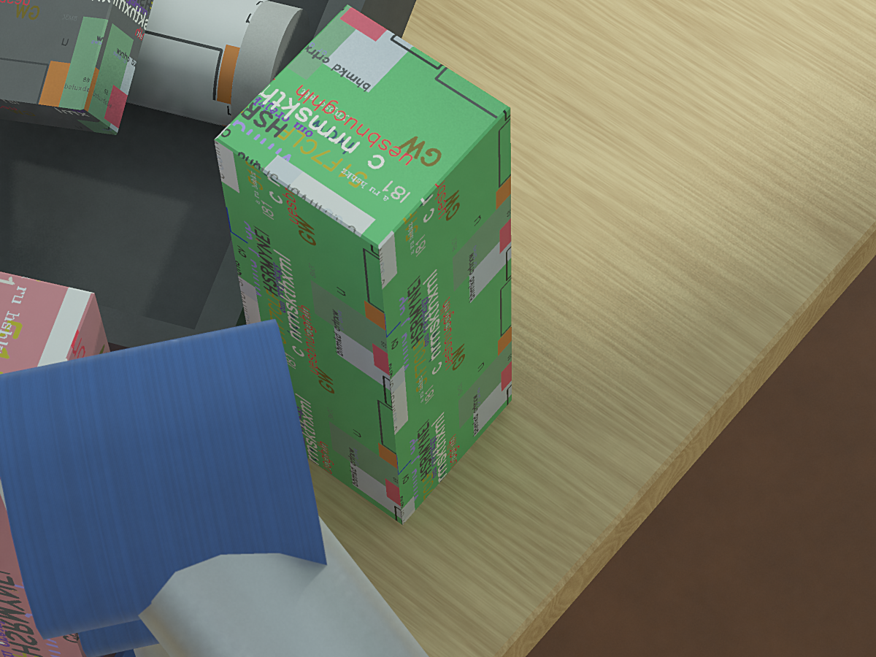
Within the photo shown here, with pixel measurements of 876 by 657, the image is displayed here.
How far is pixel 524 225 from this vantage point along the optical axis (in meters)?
1.084

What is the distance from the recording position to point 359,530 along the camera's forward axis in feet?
3.338

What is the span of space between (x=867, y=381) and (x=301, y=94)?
0.927m

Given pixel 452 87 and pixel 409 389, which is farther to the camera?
pixel 409 389

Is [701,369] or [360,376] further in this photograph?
[701,369]

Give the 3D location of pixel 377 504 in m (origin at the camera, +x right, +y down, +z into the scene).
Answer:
(-0.023, 0.067, 1.018)

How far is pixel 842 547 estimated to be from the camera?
1.677 meters

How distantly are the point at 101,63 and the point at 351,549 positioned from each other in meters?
0.210

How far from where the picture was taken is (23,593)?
901 millimetres

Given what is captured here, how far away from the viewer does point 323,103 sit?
0.871m

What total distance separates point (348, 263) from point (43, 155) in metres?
0.275

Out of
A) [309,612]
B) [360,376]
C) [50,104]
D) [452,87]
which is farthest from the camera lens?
[50,104]

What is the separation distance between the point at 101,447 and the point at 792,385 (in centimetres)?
113.2

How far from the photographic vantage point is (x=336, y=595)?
664mm

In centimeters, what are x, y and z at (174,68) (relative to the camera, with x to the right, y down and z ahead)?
(-10.5, -10.4, 107.0)

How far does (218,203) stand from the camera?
108.9cm

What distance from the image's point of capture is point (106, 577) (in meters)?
0.652
